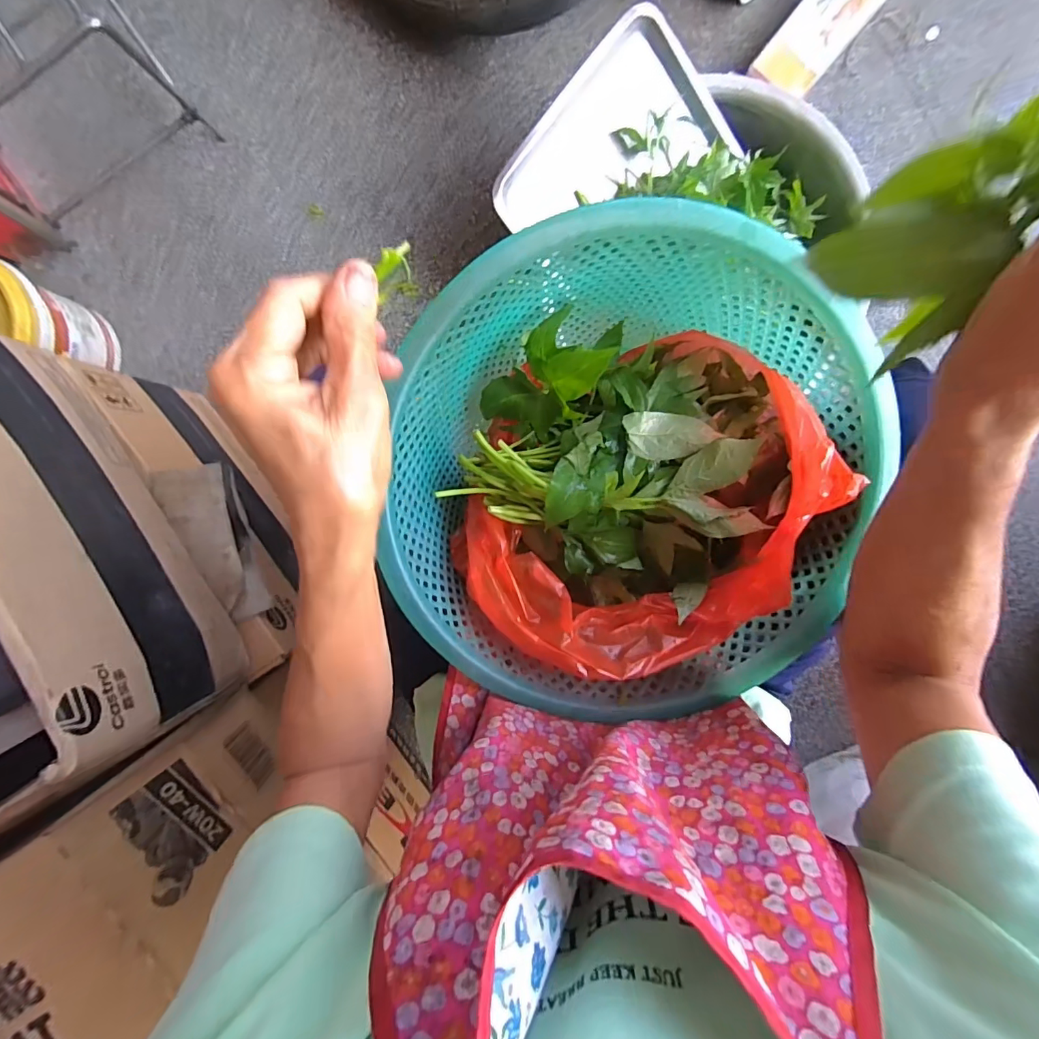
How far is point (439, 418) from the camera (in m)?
0.302
